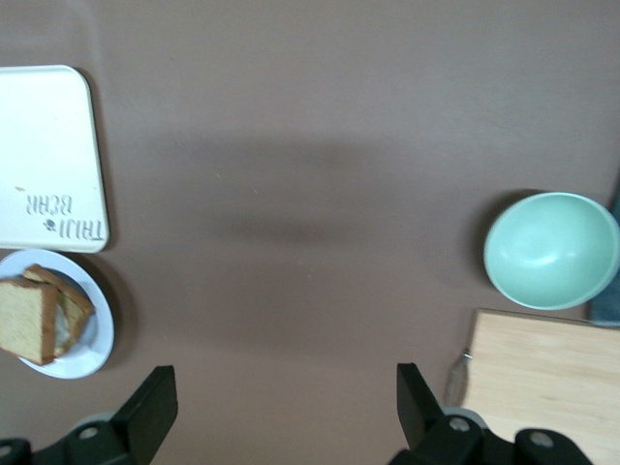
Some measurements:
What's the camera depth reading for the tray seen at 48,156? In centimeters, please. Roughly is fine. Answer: 55
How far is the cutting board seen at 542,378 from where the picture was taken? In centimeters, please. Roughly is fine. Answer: 48
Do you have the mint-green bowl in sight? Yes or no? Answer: yes
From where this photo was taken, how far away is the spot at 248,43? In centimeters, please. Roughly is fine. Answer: 46
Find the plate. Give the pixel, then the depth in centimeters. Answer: 98,334, 58 centimeters
